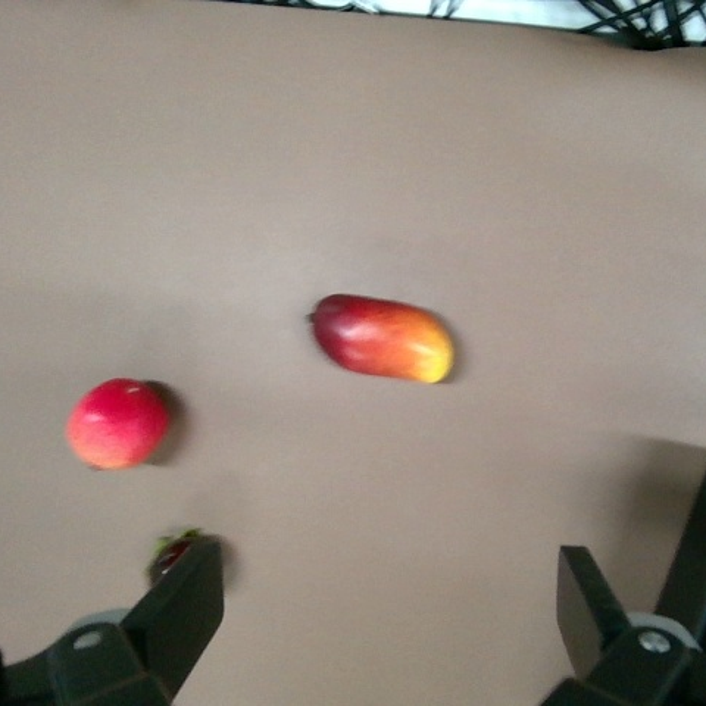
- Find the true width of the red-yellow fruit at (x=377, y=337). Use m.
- 0.060 m.
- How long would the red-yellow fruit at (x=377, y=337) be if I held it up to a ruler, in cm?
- 11.3 cm.
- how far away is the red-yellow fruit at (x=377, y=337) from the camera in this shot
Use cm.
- 44.8 cm.
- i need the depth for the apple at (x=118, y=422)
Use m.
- 0.478 m.
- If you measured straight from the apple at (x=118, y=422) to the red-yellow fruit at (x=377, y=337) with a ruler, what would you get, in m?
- 0.234 m.
